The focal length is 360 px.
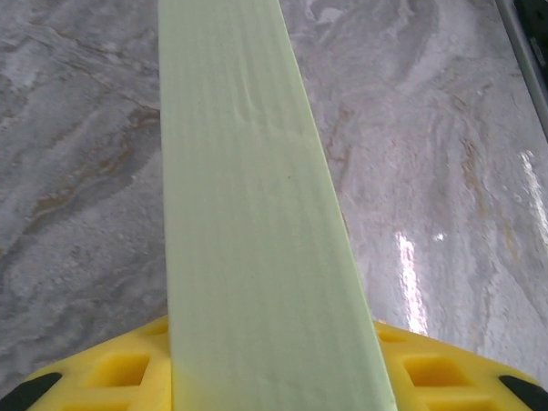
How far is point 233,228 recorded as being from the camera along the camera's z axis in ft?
0.24

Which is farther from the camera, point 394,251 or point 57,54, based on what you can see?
point 57,54

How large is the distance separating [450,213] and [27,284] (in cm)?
30.1

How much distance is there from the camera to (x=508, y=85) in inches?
13.89

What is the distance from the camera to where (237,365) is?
0.203 ft

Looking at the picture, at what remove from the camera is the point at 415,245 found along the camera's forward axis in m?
0.26

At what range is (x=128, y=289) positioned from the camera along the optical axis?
0.23 metres

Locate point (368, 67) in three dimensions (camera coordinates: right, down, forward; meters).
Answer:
(0.091, -0.133, 0.344)

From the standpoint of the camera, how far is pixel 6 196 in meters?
0.25

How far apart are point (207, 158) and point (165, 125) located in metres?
0.02

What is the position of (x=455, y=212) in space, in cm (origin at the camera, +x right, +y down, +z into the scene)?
(14.2, 0.5, 27.9)

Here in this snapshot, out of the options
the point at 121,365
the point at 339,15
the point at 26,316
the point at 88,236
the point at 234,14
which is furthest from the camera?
the point at 339,15

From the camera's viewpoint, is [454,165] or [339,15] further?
[339,15]

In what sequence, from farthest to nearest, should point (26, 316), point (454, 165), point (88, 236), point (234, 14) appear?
point (454, 165) > point (88, 236) > point (26, 316) > point (234, 14)

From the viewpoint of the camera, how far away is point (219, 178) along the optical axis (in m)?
0.08

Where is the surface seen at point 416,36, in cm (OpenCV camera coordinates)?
(15.0, -17.8, 37.4)

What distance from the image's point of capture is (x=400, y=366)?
0.07m

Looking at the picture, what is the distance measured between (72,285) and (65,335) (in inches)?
1.20

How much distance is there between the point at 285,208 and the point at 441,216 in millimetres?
240

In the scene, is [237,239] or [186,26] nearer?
[237,239]

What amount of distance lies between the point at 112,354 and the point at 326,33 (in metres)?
0.37

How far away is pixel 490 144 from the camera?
0.32 metres

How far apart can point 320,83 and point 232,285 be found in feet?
0.96
